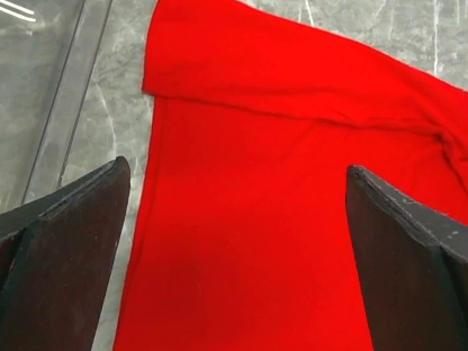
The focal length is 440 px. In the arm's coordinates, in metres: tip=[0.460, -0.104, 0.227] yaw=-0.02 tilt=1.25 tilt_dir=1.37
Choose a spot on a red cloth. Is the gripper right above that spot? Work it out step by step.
Red cloth: pixel (241, 297)
Where the gripper would land: (111, 221)
Gap right in the picture: about 0.109 m
Gap up in the picture: about -0.054 m
Picture right, in the arm's axes = (cos(yaw), sin(yaw)) = (cos(-0.02), sin(-0.02)) = (1.000, -0.020)
Picture up, in the arm's axes = (-sin(yaw), cos(yaw)) = (0.020, 1.000)
Move = gap right * picture right + gap up * picture up = 0.109 * (1.000, -0.020) + (-0.054) * (0.020, 1.000) = (0.108, -0.056) m
New position = tip + move = (0.460, -0.104) + (0.108, -0.056) = (0.568, -0.160) m
Length of the move = sqrt(0.108^2 + (-0.056)^2) = 0.122 m
Lined up (within 0.02 m)? 0.122 >= 0.02, so no
